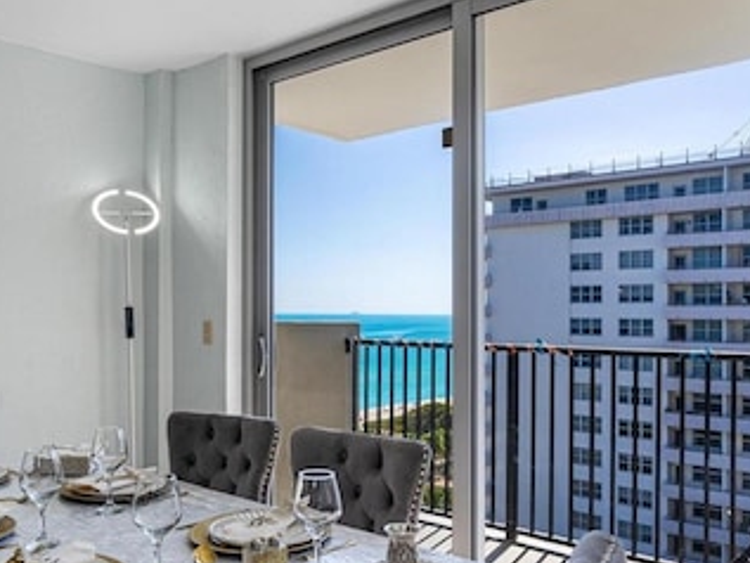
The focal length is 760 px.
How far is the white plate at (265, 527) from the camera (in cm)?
163.1
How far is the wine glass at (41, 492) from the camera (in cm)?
164.7
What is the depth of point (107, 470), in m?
1.881
